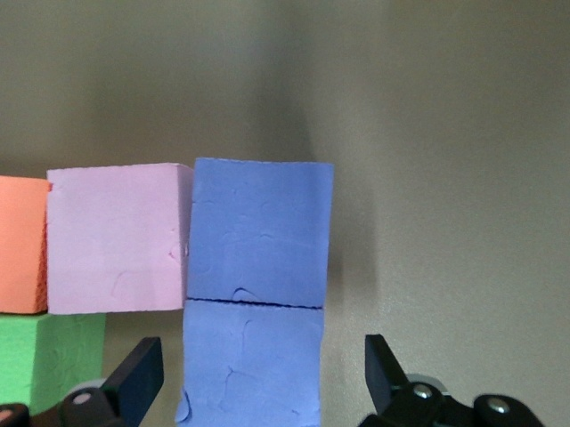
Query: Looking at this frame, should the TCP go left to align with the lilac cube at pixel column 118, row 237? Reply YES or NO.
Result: YES
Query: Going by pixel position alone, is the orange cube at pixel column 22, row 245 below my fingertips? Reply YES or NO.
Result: NO
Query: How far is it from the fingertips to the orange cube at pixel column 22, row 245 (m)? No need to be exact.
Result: 0.12m
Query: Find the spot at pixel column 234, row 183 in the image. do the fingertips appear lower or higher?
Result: lower
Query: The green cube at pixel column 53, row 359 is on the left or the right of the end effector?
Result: left
